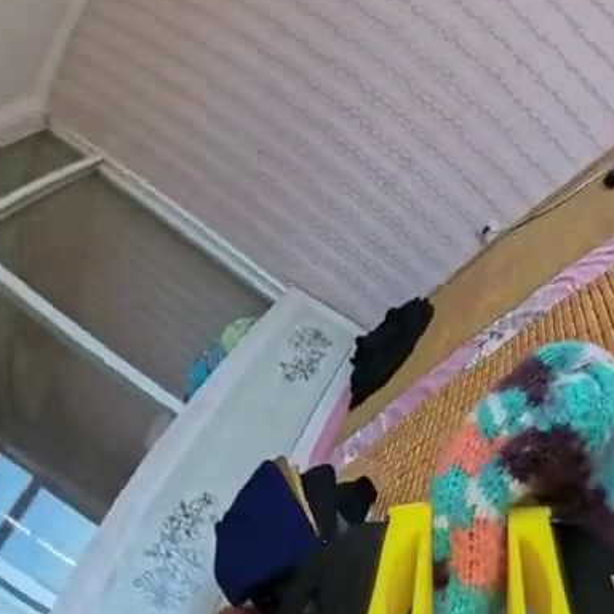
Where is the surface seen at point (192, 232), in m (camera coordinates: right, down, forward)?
(-0.594, -0.403, 2.460)

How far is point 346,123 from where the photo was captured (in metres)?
2.005

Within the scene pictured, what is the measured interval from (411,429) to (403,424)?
77 mm

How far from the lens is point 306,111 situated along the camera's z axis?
2047mm

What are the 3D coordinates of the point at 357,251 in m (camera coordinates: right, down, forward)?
(0.226, -0.262, 2.216)

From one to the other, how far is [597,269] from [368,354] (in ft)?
3.579

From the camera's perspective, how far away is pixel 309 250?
231.4 centimetres

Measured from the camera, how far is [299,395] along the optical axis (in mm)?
1868

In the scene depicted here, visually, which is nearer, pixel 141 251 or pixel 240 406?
pixel 240 406

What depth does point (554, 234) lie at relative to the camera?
1279 millimetres

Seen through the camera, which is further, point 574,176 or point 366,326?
point 366,326

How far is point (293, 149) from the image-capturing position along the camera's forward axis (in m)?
2.143

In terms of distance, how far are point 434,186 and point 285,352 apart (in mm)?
946

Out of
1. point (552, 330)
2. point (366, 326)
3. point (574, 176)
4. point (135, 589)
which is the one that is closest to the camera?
point (552, 330)

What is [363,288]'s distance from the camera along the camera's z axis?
2.271 metres

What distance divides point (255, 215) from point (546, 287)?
161.0 centimetres

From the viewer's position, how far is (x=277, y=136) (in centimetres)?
214.8

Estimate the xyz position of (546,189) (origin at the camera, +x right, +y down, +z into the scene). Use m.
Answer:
(0.917, -0.552, 1.739)

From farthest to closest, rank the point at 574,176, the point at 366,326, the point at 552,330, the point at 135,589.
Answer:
the point at 366,326 → the point at 574,176 → the point at 135,589 → the point at 552,330

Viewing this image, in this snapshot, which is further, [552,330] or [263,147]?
[263,147]

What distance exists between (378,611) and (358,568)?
13mm

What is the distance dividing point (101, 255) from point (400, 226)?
1648 mm

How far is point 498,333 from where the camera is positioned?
1071 millimetres
